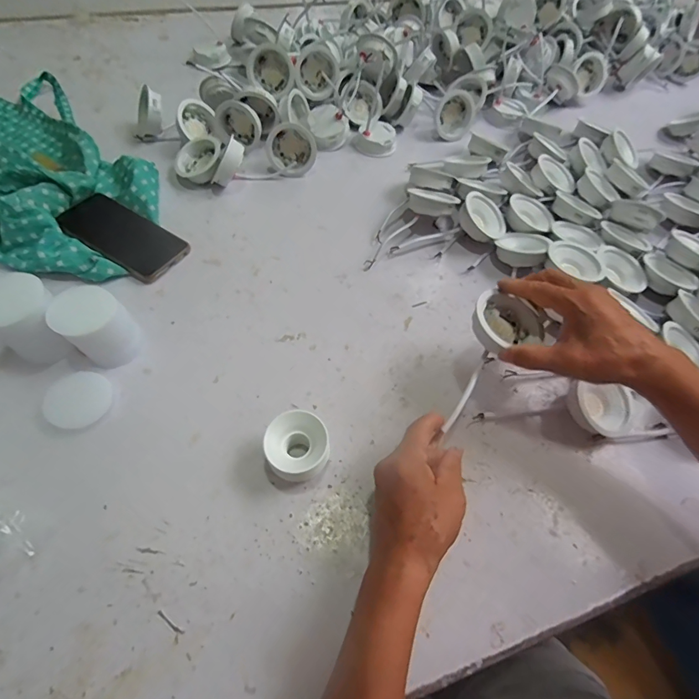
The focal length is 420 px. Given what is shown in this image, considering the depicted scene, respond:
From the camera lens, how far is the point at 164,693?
309 millimetres

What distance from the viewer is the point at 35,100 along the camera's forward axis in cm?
67.3

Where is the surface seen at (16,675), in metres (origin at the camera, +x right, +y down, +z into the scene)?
(-0.248, 0.243, 0.311)

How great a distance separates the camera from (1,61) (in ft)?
2.394

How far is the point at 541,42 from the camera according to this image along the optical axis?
0.735m

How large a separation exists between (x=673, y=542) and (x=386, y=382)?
0.305 metres

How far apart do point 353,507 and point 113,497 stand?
0.713 feet

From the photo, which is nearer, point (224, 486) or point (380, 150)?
point (224, 486)

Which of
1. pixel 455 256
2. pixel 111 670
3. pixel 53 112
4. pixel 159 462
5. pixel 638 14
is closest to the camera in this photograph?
pixel 111 670

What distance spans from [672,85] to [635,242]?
0.556 m

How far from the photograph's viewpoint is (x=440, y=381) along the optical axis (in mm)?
461

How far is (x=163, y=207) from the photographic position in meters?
0.569

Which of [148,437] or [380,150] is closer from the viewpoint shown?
[148,437]

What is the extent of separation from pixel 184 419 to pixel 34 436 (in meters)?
0.138

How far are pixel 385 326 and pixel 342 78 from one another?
46.0 centimetres

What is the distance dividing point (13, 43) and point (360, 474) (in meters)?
0.990

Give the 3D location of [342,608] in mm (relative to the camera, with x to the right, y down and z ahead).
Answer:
(-6, 215, 345)

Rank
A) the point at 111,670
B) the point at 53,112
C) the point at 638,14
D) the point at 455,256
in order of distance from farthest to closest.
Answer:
1. the point at 638,14
2. the point at 53,112
3. the point at 455,256
4. the point at 111,670

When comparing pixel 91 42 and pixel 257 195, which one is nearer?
pixel 257 195

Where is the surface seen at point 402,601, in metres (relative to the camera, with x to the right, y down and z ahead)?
(0.035, 0.169, 0.280)

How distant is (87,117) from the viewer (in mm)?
669

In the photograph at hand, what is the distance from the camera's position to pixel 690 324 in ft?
1.591

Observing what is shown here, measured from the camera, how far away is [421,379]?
18.15 inches
